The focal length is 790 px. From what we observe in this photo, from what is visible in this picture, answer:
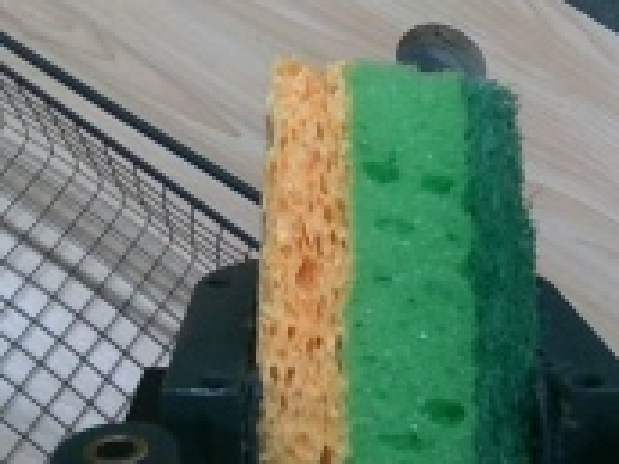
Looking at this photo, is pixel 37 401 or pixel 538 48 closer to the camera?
pixel 37 401

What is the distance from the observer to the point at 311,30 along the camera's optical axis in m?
0.409

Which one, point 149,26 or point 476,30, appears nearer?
point 149,26

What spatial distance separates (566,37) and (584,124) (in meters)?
0.055

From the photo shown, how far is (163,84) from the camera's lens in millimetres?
379

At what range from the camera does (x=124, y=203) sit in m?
0.348

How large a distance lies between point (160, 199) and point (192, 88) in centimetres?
6.3

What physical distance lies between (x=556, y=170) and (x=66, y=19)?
255mm

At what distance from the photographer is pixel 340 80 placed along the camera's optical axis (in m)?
0.083

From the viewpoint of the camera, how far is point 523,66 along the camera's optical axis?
42.6 cm

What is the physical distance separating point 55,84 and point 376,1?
17.3cm

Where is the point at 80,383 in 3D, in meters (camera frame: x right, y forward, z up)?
(-0.093, 0.314, -0.062)

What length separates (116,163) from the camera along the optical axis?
0.356m

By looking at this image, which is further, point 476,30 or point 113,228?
point 476,30

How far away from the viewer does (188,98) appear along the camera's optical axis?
379mm

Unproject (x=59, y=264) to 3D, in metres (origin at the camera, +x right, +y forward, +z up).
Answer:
(-0.107, 0.332, -0.014)

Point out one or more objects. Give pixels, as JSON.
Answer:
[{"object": "sponges", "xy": [397, 365]}]

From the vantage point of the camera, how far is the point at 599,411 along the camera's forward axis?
0.241 ft
